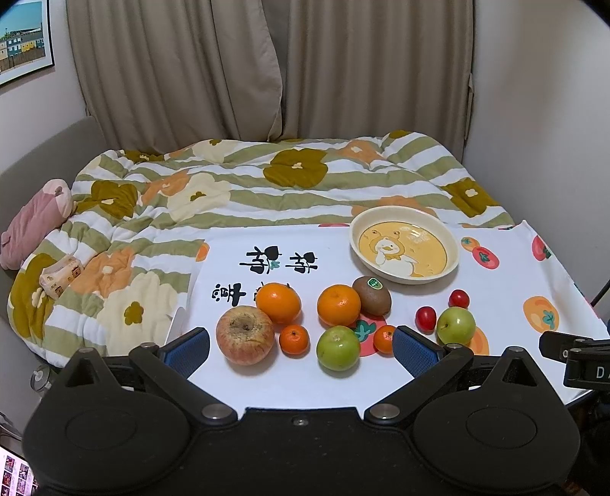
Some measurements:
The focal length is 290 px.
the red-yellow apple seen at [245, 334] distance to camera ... 31.5 centimeters
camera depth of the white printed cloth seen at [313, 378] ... 33.2 centimeters
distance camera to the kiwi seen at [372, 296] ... 37.8 centimeters
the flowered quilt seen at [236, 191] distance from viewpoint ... 99.3 centimeters
